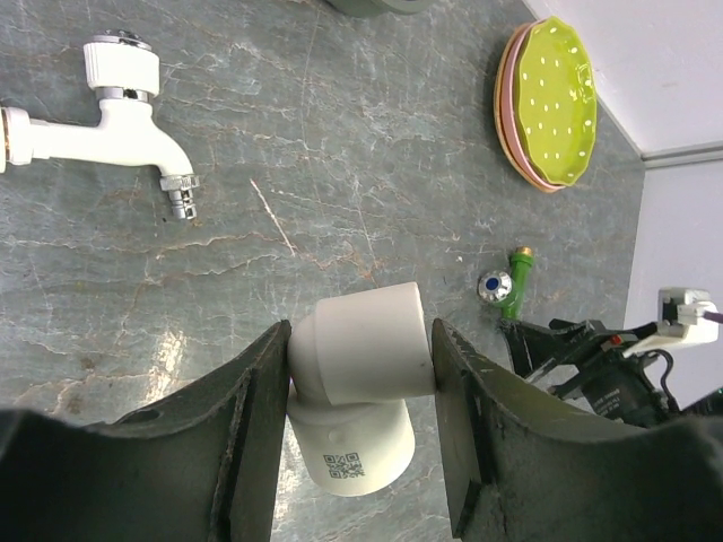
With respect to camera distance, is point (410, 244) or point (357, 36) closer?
point (357, 36)

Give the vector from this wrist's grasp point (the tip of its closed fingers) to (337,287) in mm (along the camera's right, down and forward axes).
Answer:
(-25, -6, 233)

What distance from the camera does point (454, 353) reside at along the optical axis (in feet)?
0.372

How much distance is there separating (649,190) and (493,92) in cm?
54.8

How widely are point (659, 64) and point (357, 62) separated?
1.743 ft

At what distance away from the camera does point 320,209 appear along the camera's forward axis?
36.9 cm

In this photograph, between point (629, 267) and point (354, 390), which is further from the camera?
point (629, 267)

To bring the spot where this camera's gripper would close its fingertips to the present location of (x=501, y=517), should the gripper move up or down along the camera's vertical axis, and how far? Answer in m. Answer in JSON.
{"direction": "down", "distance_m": 0.023}

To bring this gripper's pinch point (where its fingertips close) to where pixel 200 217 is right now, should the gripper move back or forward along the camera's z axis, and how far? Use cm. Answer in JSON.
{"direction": "forward", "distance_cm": 15.5}

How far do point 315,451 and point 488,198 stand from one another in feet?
1.448

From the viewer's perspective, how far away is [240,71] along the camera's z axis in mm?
319

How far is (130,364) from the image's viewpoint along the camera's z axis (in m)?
0.279

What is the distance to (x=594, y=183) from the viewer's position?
70.8 cm

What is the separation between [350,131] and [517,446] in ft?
1.161

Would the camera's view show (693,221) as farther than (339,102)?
Yes

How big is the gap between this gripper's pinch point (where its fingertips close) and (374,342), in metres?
0.025

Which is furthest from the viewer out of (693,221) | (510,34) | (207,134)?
(693,221)

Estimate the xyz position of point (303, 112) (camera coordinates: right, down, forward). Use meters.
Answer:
(-0.052, -0.129, 0.355)

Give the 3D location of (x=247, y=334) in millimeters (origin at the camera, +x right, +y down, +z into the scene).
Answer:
(-90, 46, 330)

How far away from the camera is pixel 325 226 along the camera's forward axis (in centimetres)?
37.3

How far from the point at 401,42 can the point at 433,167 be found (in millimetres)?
123

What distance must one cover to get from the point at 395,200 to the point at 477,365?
1.085ft

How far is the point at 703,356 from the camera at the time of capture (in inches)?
29.39

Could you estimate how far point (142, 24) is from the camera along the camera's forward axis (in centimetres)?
27.7

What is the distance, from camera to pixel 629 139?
2.660 feet

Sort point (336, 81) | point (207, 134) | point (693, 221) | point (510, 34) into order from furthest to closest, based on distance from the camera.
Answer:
1. point (693, 221)
2. point (510, 34)
3. point (336, 81)
4. point (207, 134)

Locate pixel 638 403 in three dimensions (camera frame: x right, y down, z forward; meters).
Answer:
(0.228, 0.110, 0.369)
